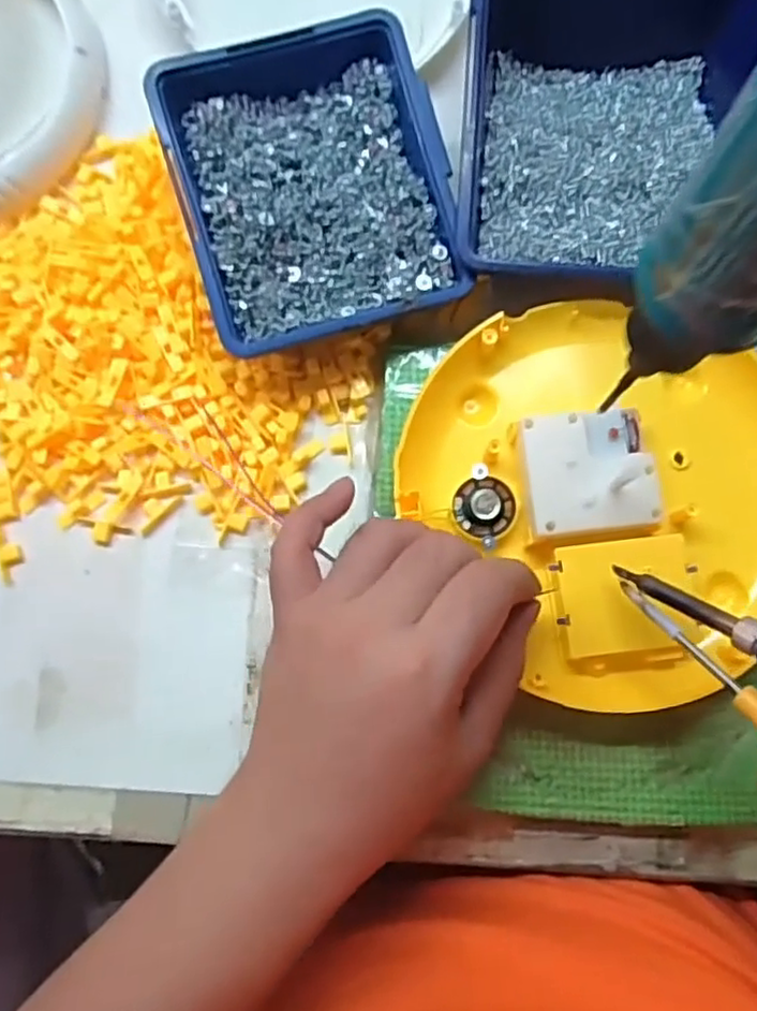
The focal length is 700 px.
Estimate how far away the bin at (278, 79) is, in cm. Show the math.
Opposite edges: (271, 37), (356, 330)
Actual span ≈ 14.6 cm
Apparent span = √((356 − 271)² + (330 − 37)²) = 305 px
Distance = focal length × actual span ÷ apparent span = 700 × 14.6 ÷ 305 = 33.5 cm
